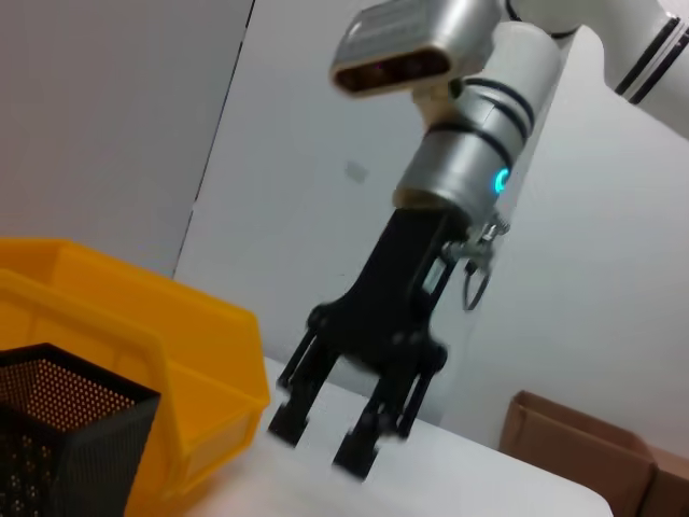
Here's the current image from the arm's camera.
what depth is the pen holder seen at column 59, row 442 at ~25.8 centimetres
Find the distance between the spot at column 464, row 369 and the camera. ~268.2 centimetres
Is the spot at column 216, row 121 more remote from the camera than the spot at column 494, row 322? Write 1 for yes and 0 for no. 0
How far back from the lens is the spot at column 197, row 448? ~40.2 centimetres
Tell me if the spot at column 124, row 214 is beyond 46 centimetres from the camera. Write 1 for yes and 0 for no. 1
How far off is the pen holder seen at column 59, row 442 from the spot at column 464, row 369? ~253.1 centimetres
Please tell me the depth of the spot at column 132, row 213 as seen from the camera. ~75.5 centimetres
